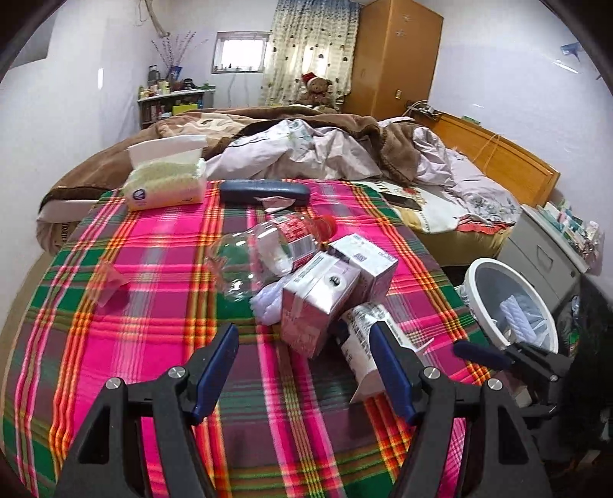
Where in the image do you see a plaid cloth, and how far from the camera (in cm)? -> (152, 307), 19.5 cm
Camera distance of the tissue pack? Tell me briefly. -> Around 29.9 cm.
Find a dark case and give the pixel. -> (264, 191)
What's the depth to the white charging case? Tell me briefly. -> I'd need a view that shows the white charging case, and this one doesn't.
